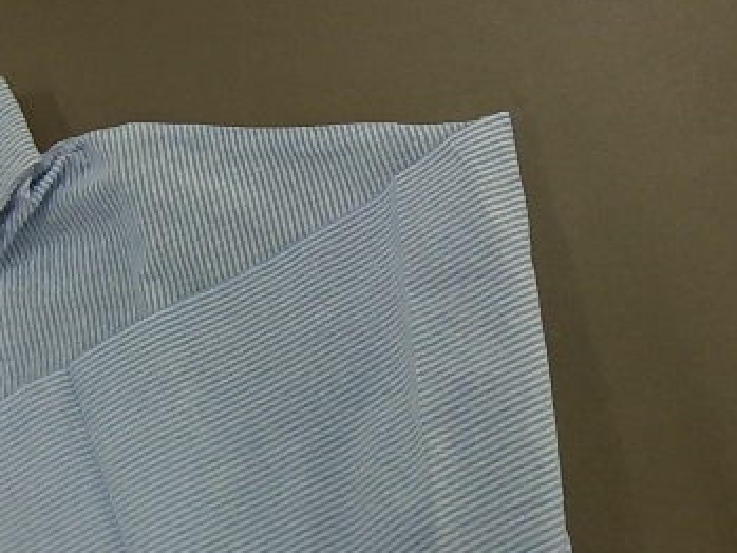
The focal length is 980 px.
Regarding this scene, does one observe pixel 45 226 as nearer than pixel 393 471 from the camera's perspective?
No

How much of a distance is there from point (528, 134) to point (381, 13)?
77mm

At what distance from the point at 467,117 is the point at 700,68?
82mm

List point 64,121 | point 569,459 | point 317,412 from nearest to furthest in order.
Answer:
1. point 569,459
2. point 317,412
3. point 64,121

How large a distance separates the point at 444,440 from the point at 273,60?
16.4cm

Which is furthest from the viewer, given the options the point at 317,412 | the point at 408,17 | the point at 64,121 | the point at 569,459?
the point at 64,121

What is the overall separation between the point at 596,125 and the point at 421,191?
6.6 centimetres

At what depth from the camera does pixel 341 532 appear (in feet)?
1.090

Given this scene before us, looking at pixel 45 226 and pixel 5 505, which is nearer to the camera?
pixel 5 505

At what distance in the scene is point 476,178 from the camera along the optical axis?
0.345m

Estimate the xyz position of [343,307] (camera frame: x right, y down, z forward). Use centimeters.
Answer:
(-0.9, 1.1, 34.9)

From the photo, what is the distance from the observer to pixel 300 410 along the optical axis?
345 millimetres

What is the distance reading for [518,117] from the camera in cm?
35.3

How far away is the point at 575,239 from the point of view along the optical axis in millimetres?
338

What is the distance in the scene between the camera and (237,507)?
34.1 cm

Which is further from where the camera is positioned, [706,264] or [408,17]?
[408,17]

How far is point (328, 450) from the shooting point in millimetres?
340

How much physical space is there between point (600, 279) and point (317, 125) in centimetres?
12.2

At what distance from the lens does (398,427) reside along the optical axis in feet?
1.084

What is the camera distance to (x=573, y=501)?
0.319 m

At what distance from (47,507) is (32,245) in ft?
0.340

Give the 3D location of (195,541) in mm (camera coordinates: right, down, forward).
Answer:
(-60, 92, 339)

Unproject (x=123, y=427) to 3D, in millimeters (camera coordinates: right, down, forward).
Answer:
(-90, 55, 357)
